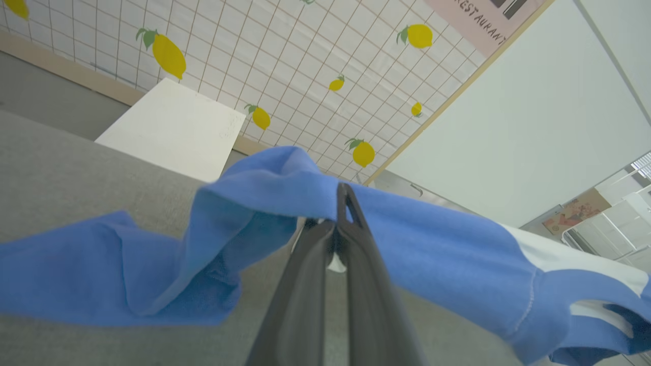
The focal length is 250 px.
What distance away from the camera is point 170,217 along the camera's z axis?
8.03 inches

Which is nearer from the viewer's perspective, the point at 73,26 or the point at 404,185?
the point at 73,26

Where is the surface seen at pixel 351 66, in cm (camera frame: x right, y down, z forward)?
(6.6, -26.8, 61.5)

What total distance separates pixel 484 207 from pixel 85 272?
5.101 ft

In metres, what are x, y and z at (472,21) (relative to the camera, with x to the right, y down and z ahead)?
(0.335, -0.349, 0.552)

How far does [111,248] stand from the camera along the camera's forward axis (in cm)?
16.6

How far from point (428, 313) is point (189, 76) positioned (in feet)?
2.308

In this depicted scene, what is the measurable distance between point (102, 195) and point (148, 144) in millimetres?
356

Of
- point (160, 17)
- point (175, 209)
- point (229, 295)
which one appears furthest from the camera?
point (160, 17)

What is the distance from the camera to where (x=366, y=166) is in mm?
850

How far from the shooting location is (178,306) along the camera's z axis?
0.544 ft

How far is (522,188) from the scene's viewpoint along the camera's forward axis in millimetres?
1231

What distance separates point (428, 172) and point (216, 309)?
3.631 feet

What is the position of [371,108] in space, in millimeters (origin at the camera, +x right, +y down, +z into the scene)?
(129, -186, 697)

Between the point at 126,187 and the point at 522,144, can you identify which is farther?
the point at 522,144

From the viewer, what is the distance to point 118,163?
21.4 cm

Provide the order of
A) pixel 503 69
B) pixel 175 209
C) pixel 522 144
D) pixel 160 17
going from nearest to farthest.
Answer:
pixel 175 209 → pixel 160 17 → pixel 503 69 → pixel 522 144

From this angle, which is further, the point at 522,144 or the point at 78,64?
the point at 522,144

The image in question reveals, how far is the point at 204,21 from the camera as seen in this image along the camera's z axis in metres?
0.535

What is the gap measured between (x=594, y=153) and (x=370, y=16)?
127.4cm

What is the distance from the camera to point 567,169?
1.137 meters

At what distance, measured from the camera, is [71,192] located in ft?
0.576

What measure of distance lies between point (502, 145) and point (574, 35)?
1.429ft
